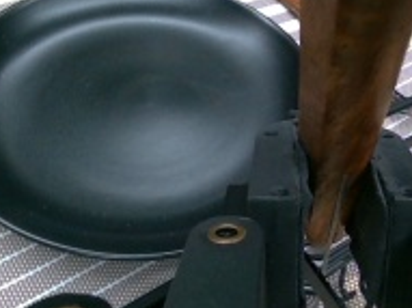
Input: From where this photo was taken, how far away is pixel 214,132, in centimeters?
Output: 28.7 centimeters.
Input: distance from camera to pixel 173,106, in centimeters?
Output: 29.7 centimeters.
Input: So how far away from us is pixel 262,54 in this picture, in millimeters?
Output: 313 millimeters.
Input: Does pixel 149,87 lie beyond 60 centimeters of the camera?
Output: No.
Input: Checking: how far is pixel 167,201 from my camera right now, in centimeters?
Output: 25.7 centimeters.
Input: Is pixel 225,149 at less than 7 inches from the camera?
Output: No.
